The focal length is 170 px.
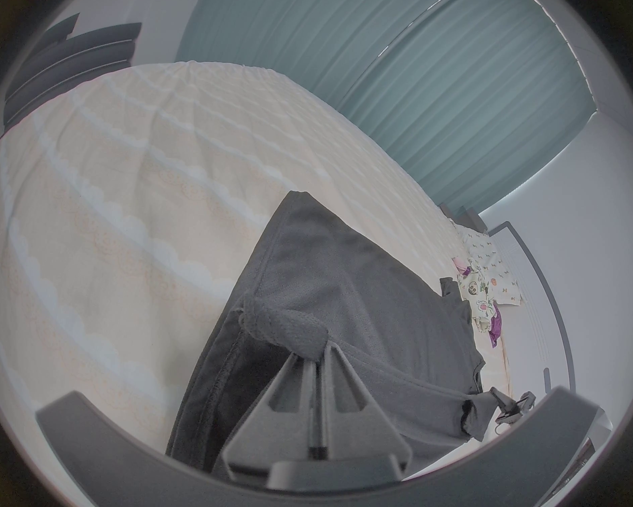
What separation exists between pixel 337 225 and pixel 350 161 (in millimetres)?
284

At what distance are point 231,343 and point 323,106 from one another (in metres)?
0.987

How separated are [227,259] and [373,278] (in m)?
0.168

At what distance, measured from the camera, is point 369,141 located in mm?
825

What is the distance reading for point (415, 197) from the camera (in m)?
0.721

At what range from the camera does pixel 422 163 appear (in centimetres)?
124.3

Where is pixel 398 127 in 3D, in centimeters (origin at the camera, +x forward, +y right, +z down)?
(108.5, 62.9, -96.4)

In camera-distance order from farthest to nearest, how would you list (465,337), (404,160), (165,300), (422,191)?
1. (404,160)
2. (422,191)
3. (465,337)
4. (165,300)

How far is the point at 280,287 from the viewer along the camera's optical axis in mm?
137

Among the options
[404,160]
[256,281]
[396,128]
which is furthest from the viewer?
[404,160]

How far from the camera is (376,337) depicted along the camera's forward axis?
0.164 metres

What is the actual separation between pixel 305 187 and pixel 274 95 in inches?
17.29

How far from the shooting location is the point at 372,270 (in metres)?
0.223

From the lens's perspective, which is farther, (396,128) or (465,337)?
(396,128)

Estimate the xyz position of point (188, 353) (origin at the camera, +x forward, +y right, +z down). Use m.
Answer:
(0.083, -0.078, 0.061)

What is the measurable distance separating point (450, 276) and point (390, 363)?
1.542 ft

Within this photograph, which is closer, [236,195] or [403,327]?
[236,195]

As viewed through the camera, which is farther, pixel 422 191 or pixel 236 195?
pixel 422 191

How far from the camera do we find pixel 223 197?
149mm

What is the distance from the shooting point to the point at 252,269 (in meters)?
0.133

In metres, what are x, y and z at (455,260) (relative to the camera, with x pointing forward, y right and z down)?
(0.598, 0.566, 0.026)

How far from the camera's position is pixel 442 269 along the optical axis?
445mm

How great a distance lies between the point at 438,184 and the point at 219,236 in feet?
5.904
